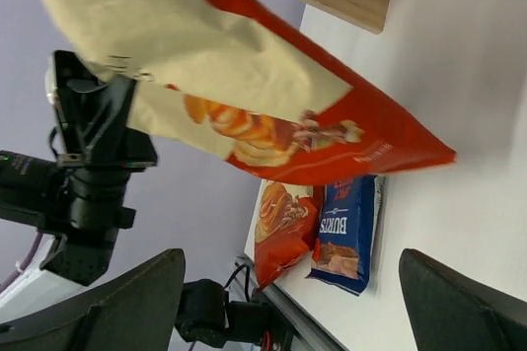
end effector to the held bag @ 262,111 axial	0.116 meters
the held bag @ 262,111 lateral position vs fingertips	Left: 0.018 meters
